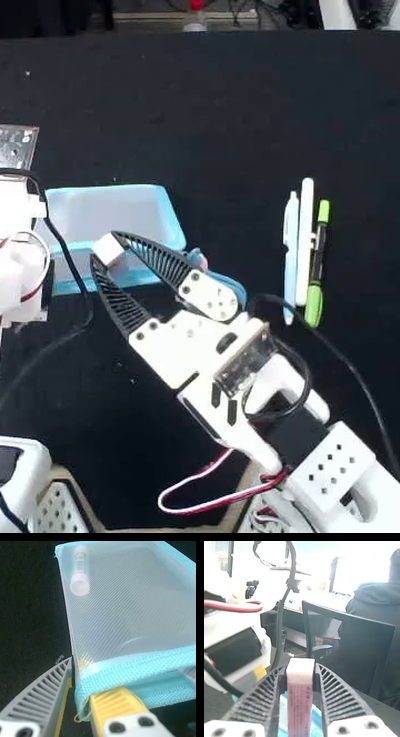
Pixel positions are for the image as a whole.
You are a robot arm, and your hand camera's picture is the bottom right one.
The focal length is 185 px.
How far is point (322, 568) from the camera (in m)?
2.491
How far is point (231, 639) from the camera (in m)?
0.119
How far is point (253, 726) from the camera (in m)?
0.072
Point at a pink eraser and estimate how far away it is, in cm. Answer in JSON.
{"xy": [299, 700], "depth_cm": 12.4}
